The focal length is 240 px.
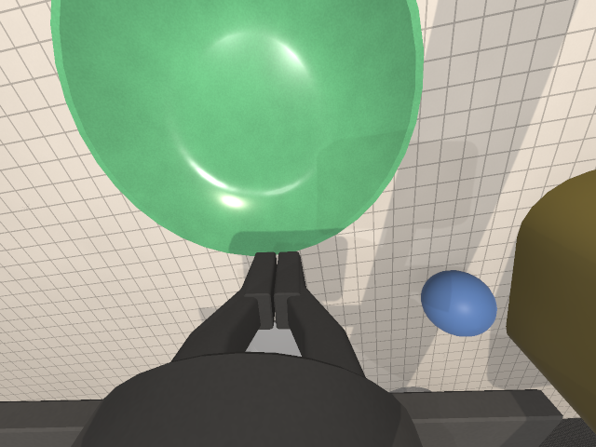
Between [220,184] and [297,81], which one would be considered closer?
[297,81]

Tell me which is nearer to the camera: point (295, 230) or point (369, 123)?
point (369, 123)

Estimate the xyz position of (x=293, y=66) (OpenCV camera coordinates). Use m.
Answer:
(-0.002, -0.076, 0.114)

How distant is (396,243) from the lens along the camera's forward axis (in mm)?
165

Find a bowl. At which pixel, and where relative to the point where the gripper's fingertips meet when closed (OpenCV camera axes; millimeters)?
(244, 110), offset (-18, -81, 9)

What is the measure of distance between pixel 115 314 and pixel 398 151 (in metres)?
0.246

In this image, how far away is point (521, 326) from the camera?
0.182m

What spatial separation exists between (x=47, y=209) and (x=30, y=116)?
2.28 inches

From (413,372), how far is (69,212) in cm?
31.7

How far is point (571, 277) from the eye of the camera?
130mm

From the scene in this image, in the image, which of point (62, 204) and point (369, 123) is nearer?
point (369, 123)

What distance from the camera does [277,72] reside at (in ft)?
0.377

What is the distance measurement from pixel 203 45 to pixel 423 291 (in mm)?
194

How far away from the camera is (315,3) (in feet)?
0.327

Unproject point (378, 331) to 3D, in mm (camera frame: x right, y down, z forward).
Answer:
(71, 95, 207)

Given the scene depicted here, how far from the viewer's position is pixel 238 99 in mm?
121

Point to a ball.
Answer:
[458, 303]

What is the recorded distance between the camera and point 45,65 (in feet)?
0.387

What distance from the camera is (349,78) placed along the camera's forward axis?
11.3 centimetres
